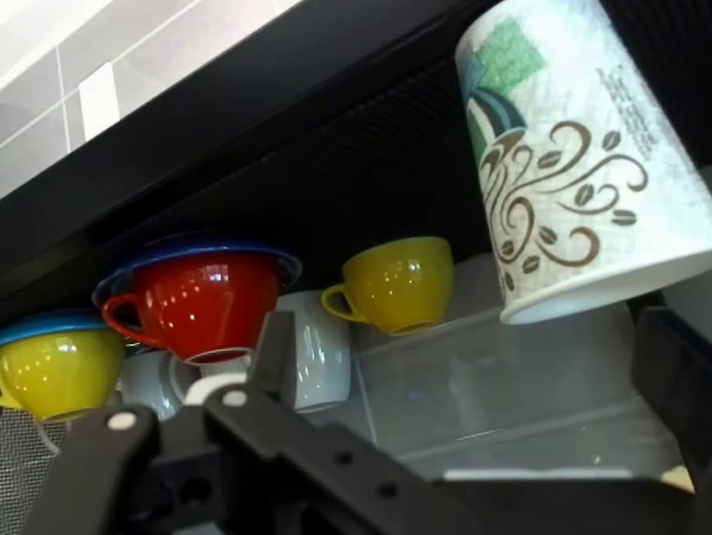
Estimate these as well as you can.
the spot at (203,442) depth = 11.3 cm
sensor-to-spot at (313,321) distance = 56.8 cm
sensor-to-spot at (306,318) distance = 56.2 cm
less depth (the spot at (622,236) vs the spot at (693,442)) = the spot at (693,442)
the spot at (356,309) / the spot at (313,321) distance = 5.3 cm
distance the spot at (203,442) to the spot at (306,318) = 44.9 cm
